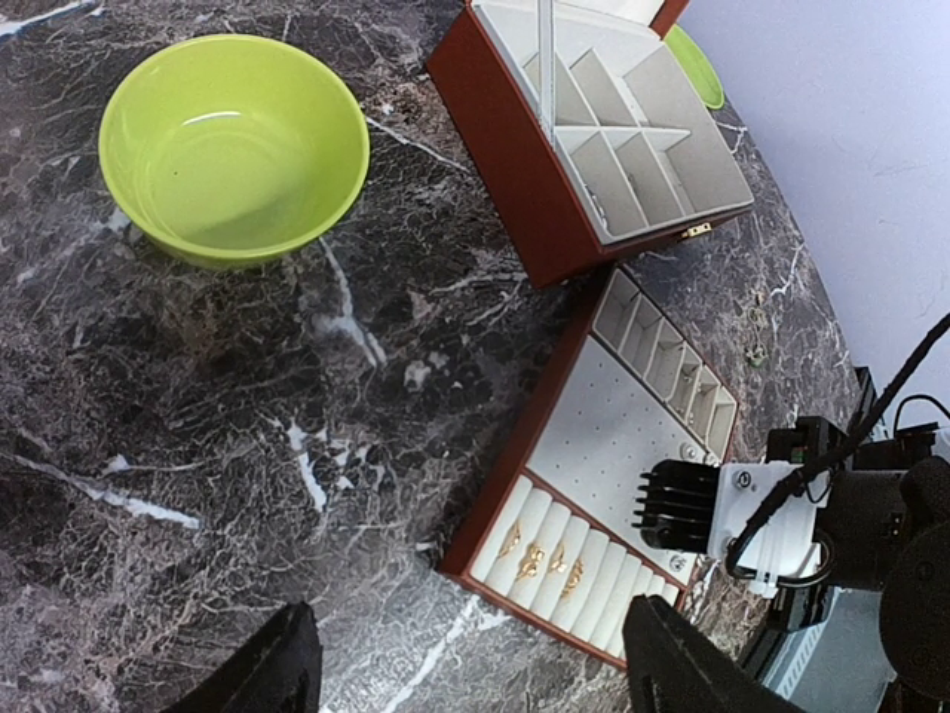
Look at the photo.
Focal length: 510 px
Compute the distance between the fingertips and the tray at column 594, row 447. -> 7.2 inches
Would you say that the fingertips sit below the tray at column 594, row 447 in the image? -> yes
